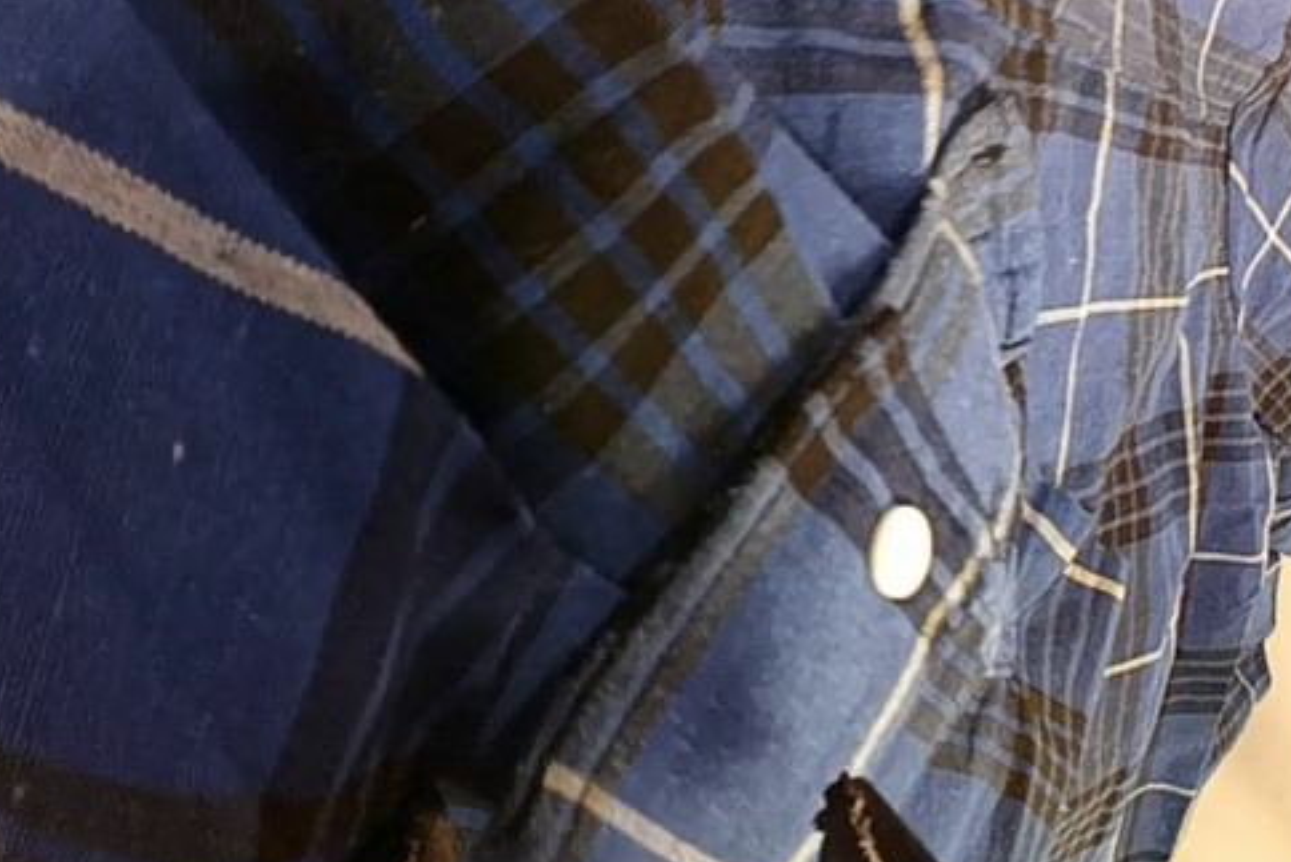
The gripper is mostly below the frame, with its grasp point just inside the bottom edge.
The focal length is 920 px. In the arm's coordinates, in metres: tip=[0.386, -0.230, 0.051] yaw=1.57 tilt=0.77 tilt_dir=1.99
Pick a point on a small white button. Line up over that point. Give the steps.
Small white button: pixel (900, 551)
Spot straight below the gripper: (641, 827)
Offset right in the picture: about 0.046 m
Offset up in the picture: about 0.021 m
Picture right, in the arm's axes = (cos(yaw), sin(yaw)) = (cos(1.57), sin(1.57)) = (0.001, 1.000)
Picture up, in the arm's axes = (-sin(yaw), cos(yaw)) = (-1.000, 0.001)
Move = offset right * picture right + offset up * picture up = 0.046 * (0.001, 1.000) + 0.021 * (-1.000, 0.001) = (-0.021, 0.046) m
Goal = tip + move = (0.386, -0.230) + (-0.021, 0.046) = (0.365, -0.184) m
Length of the move = sqrt((-0.021)^2 + 0.046^2) = 0.051 m
Lined up already (within 0.02 m)? 0.051 >= 0.02, so no
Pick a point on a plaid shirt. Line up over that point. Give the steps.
Plaid shirt: pixel (438, 177)
Spot straight below the gripper: (641, 827)
Offset right in the picture: about -0.016 m
Offset up in the picture: about 0.070 m
Picture right, in the arm's axes = (cos(yaw), sin(yaw)) = (cos(1.57), sin(1.57)) = (0.001, 1.000)
Picture up, in the arm's axes = (-sin(yaw), cos(yaw)) = (-1.000, 0.001)
Move = offset right * picture right + offset up * picture up = -0.016 * (0.001, 1.000) + 0.070 * (-1.000, 0.001) = (-0.070, -0.016) m
Goal = tip + move = (0.386, -0.230) + (-0.070, -0.016) = (0.316, -0.246) m
Length of the move = sqrt((-0.070)^2 + (-0.016)^2) = 0.072 m
Lined up already (within 0.02 m)? 0.072 >= 0.02, so no
